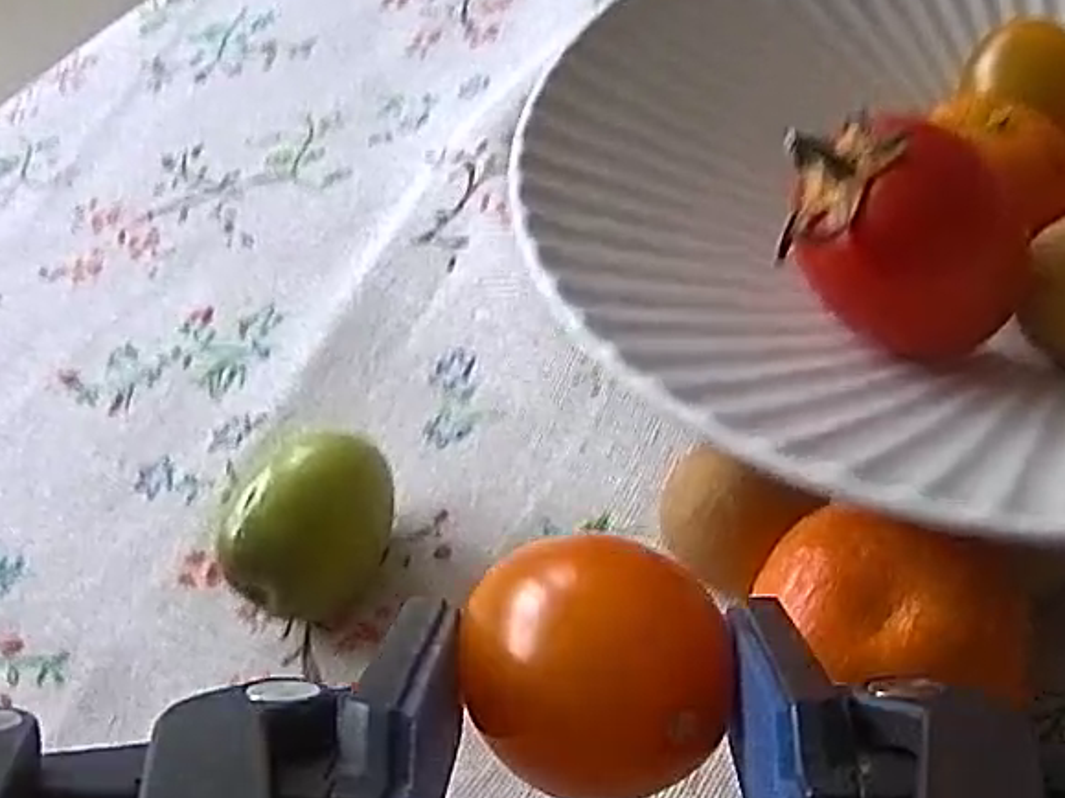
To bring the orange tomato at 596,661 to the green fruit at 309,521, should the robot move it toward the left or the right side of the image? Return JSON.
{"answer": "left"}

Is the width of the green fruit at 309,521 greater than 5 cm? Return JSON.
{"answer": false}

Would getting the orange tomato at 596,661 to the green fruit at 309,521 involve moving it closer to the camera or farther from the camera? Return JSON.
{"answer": "farther"}

